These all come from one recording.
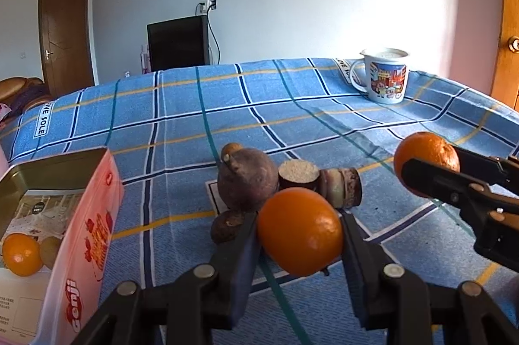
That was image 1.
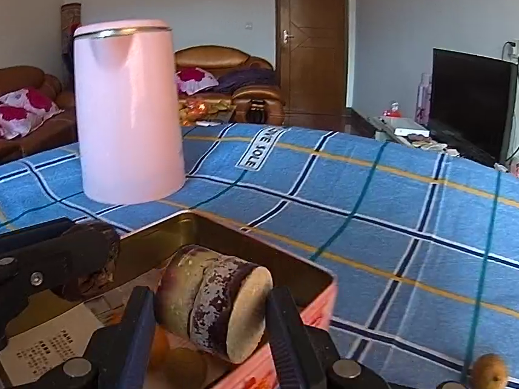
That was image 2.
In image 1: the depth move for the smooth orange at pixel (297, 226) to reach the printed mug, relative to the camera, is farther
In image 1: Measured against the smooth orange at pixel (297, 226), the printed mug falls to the right in the image.
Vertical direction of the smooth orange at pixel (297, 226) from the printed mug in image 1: down
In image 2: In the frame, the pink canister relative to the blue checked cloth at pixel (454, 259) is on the left.
